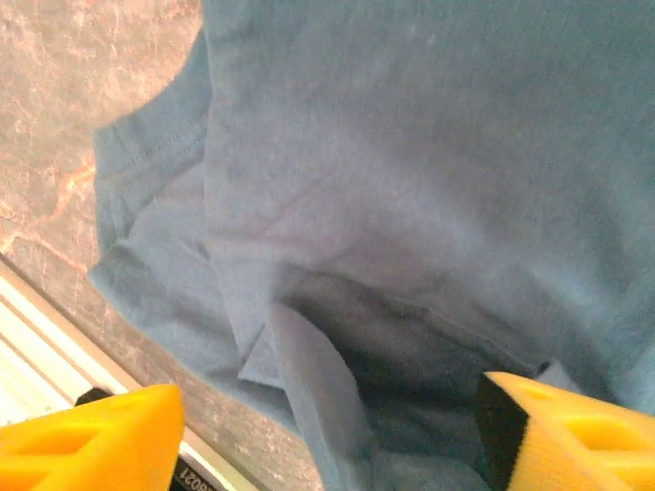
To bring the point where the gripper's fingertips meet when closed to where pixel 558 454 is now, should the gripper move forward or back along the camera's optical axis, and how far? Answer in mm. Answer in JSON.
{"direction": "back", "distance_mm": 31}

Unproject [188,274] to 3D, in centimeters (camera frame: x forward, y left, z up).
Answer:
(18.8, 6.3, -1.3)

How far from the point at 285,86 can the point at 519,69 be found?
78 mm

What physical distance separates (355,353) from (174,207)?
0.335 ft

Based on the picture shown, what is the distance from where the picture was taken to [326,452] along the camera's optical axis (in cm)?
13.7

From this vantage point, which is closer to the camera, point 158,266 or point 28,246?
point 158,266

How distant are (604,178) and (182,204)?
0.518ft

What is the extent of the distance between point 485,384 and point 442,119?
0.276ft

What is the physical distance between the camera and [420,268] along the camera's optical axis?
0.147 m

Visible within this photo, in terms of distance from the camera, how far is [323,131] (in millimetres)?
147

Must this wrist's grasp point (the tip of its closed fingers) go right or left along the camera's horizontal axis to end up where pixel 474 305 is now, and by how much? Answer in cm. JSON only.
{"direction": "right", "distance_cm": 5.3}

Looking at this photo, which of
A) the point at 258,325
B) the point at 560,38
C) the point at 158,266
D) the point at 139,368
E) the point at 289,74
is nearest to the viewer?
the point at 560,38

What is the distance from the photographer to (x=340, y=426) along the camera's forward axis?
139mm

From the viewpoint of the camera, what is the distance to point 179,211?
180 millimetres

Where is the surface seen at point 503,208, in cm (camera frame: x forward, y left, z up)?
(13.1, -5.9, 1.3)

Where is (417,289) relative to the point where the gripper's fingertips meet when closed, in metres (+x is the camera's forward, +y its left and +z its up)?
(0.056, -0.034, 0.019)

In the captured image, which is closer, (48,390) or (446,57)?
(446,57)

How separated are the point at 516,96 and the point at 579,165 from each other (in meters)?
0.028

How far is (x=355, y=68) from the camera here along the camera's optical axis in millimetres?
137

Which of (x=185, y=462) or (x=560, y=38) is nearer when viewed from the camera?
(x=560, y=38)

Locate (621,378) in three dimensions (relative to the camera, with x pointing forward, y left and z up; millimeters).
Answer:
(126, -95, -42)

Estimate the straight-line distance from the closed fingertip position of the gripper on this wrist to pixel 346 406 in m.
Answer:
0.057

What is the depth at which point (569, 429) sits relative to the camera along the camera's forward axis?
0.069 meters

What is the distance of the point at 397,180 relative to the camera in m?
0.142

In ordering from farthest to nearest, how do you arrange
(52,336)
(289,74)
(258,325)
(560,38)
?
(52,336), (258,325), (289,74), (560,38)

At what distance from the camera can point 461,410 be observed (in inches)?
5.97

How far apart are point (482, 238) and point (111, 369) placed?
0.214m
